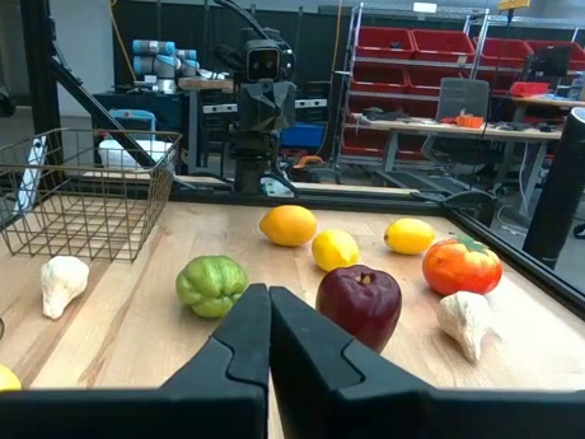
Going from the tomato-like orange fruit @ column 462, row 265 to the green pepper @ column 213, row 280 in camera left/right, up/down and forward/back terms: 27 centimeters left, 1 centimeter down and 6 centimeters back.
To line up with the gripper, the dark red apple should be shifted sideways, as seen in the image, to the left.
